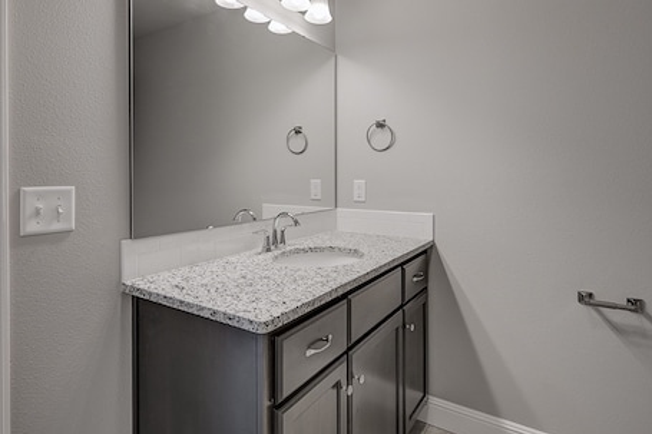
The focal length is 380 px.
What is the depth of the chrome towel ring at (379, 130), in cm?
209.0
